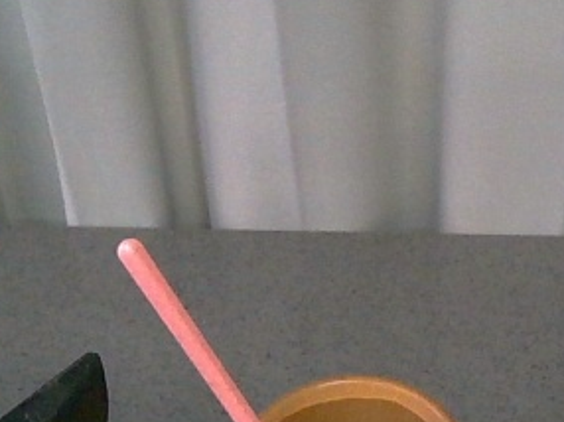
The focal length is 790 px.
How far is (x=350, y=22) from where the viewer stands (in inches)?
22.33

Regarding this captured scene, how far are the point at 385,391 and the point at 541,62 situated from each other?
33.7cm

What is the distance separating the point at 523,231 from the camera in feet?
2.088

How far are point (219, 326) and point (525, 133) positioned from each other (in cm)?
26.9

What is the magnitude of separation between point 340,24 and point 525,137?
0.543 feet

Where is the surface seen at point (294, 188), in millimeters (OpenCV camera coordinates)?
(11, -18, 635)

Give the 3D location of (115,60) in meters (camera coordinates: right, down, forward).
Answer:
(-0.125, -0.114, 0.604)

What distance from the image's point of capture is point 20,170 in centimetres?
73.3

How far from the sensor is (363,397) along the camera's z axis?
0.305 meters

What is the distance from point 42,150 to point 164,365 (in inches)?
9.84

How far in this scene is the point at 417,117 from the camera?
62.8 cm

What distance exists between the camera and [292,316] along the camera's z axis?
0.557 m

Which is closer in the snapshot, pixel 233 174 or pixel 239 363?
pixel 239 363

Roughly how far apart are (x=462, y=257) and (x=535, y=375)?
137 mm

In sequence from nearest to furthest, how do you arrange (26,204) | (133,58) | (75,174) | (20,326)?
(20,326)
(133,58)
(75,174)
(26,204)

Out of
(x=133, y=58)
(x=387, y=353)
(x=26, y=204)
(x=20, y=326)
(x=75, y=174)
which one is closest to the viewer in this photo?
(x=387, y=353)

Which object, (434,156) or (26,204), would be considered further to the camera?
(26,204)

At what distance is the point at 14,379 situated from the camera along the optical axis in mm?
521

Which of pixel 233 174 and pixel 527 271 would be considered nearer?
pixel 527 271

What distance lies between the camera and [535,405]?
46.6 cm

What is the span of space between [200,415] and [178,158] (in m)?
0.261

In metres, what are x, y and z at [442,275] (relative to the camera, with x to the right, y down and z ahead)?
(0.122, 0.048, 0.587)

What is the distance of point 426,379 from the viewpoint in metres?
0.492
